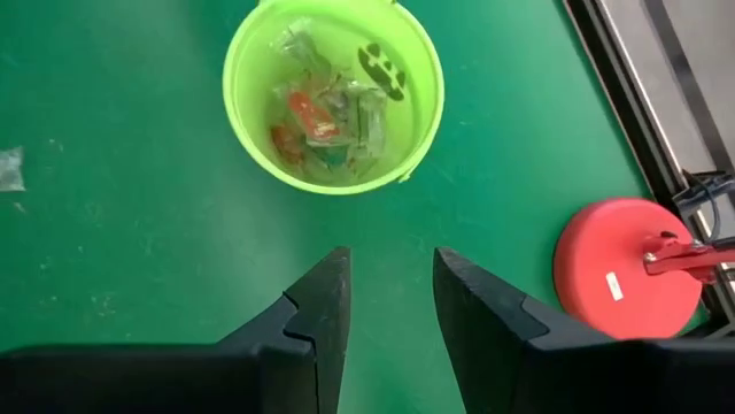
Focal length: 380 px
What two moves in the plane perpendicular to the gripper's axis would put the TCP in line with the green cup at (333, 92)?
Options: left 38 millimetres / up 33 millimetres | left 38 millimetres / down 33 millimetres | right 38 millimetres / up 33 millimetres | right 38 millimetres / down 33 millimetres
left 38 millimetres / up 33 millimetres
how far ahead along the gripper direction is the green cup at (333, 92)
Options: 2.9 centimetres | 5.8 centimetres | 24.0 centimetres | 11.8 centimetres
24.0 centimetres
